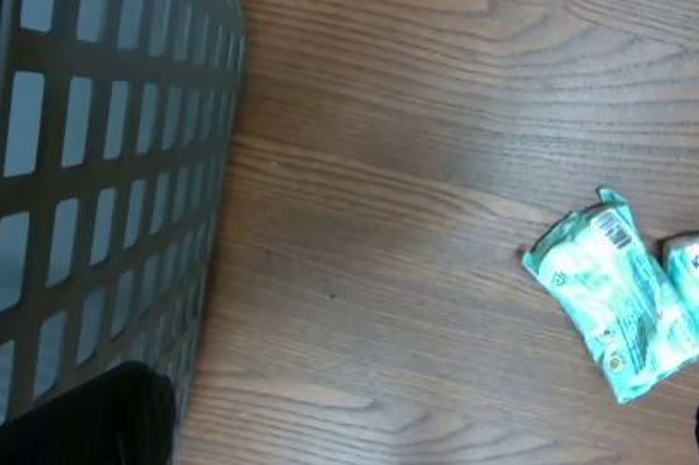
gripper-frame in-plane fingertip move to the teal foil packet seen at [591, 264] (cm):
right by 10.2; down by 12.2
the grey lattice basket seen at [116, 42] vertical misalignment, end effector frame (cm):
up by 4.0
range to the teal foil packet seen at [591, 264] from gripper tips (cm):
28.2
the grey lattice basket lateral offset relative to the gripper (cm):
left by 9.7
